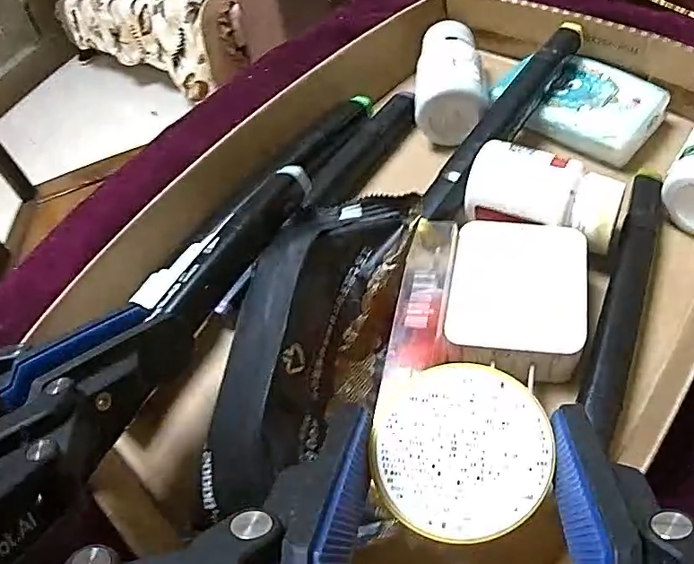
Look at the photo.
How far away does pixel (259, 307) sit from the point where this was shot? Reply in plain English. Answer: Depth: 16.7 centimetres.
At which pixel can you see a round yellow tin, and how far away, in cm? Answer: (458, 453), 10.8 centimetres
nearer the camera? pixel (396, 460) or the white charger
Reply in plain English. Answer: Pixel (396, 460), I think.
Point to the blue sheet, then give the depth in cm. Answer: This photo doesn't show any blue sheet.
